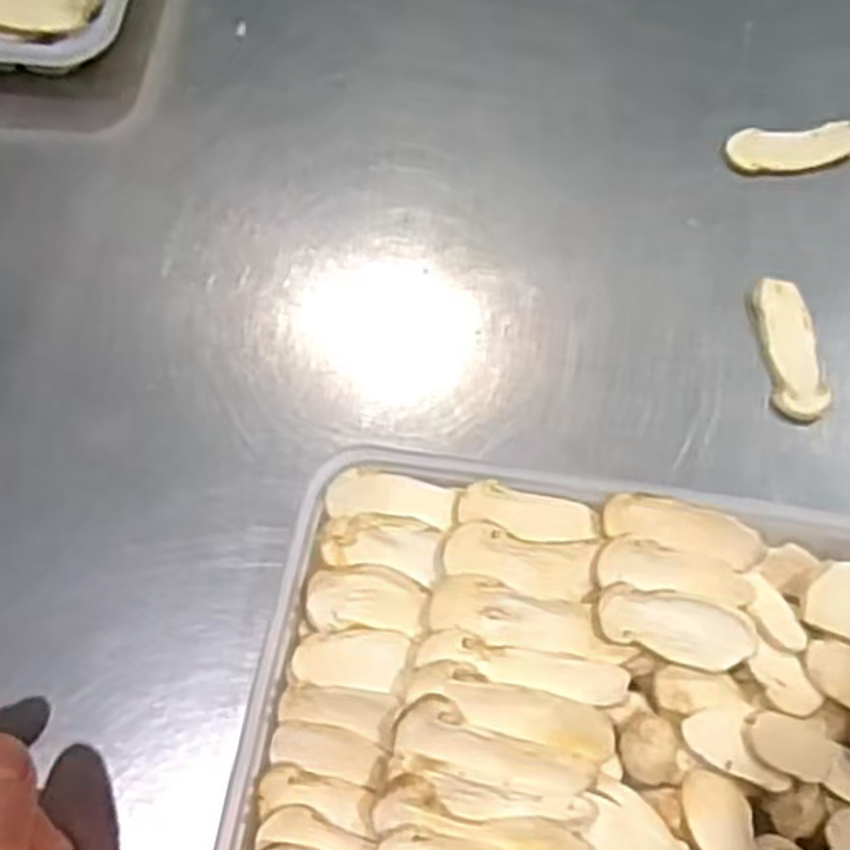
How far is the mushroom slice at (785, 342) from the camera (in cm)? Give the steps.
Edge pixels: (773, 277), (807, 424)
Real size: about 5.1 cm
Apparent size = sqrt((807 - 773)^2 + (424 - 277)^2) = 151 px
Focal length: about 1040 px
Distance = focal length * real size / apparent size = 1040 * 5.1 / 151 = 35.1 cm
